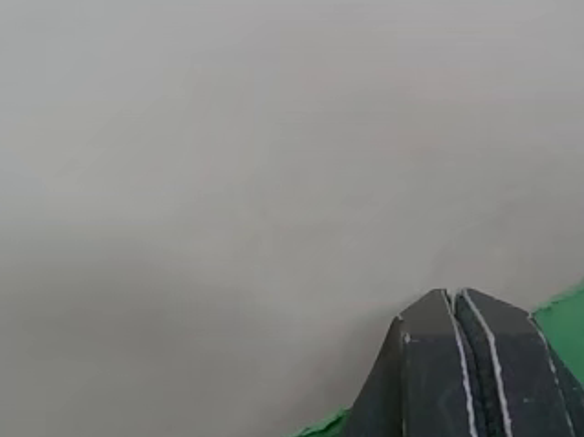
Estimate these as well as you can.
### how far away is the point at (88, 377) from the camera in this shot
0.102m.

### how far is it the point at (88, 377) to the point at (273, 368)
0.025m.

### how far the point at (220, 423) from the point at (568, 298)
0.052m.

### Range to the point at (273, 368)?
0.103m.

